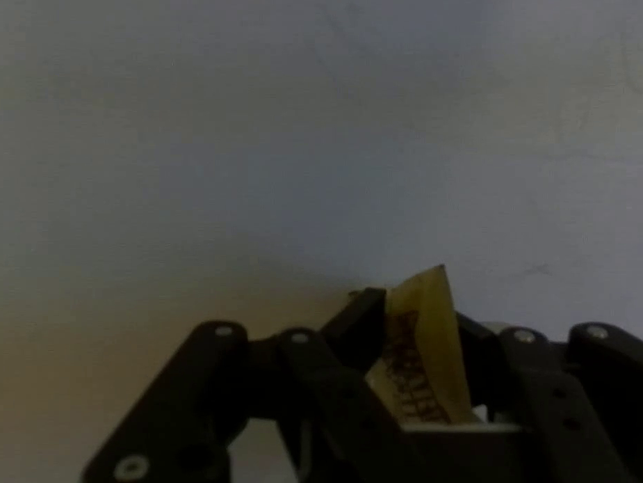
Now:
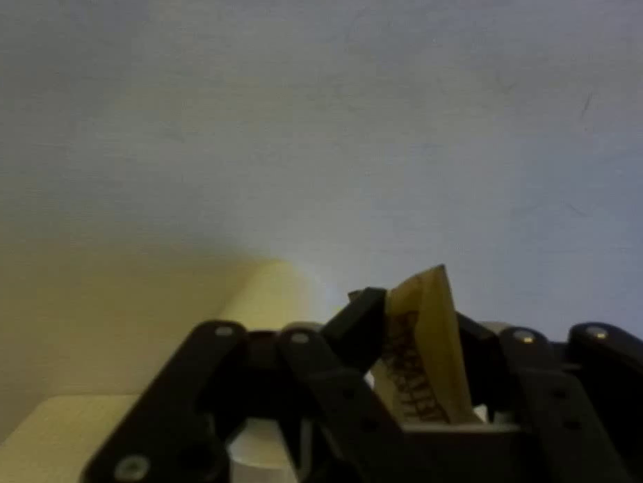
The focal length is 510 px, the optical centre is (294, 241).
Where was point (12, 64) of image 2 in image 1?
[226, 216]
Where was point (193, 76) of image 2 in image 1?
[572, 172]
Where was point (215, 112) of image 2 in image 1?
[614, 228]
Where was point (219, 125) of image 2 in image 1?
[621, 250]
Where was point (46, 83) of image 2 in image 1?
[294, 239]
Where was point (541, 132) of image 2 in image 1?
out of view
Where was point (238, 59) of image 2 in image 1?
out of view
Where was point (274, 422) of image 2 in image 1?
on the gripper
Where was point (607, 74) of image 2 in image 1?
out of view
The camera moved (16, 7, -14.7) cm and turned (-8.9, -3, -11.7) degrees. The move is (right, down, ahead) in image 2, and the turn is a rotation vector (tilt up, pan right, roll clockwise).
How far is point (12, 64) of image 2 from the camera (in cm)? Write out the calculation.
In image 1: (226, 216)
Lens distortion: small
Corrected for the turn = (226, 216) rotated by (8.9, 3, 11.7) degrees = (266, 125)
Shift in x = 266 − 12 = 254 px
Pixels from centre = 266 − 294 = -28 px
Depth = (focal length × move right − pixels from centre × move ahead) ÷ shift = (510 × 16 − (-28) × (-14.7)) ÷ 254 = (8160 − 411.6) ÷ 254 = 7748.4 ÷ 254 = 30.5 cm
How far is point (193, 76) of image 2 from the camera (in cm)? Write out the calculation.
In image 1: (572, 172)
Lens distortion: small
Corrected for the turn = (572, 172) rotated by (8.9, 3, 11.7) degrees = (632, 151)
Shift in x = 632 − 193 = 439 px
Pixels from centre = 632 − 294 = 338 px
Depth = (focal length × move right − pixels from centre × move ahead) ÷ shift = (510 × 16 − 338 × (-14.7)) ÷ 439 = (8160 − (-4968.6)) ÷ 439 = 13128.6 ÷ 439 = 29.9 cm
